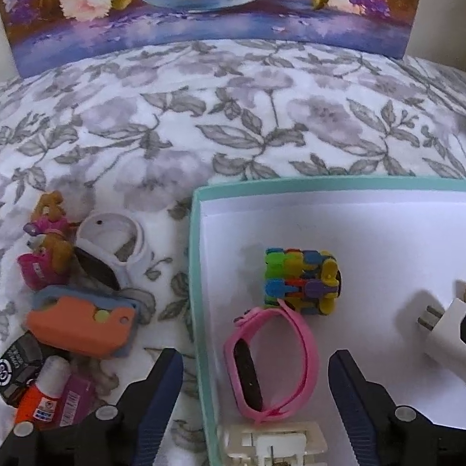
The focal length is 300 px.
Input: gripper aperture needed for the pink wristband watch?
a) 4.9 cm
b) 2.5 cm
Output: a) 4.9 cm
Input: Who is nearer to the camera, the floral cloth @ (131, 129) or the pink wristband watch?
a) the pink wristband watch
b) the floral cloth
Output: a) the pink wristband watch
Input: At what distance from the camera does the white clip @ (278, 452) appear?
a) 5.5 cm
b) 11.9 cm
c) 2.5 cm
d) 1.2 cm
Output: b) 11.9 cm
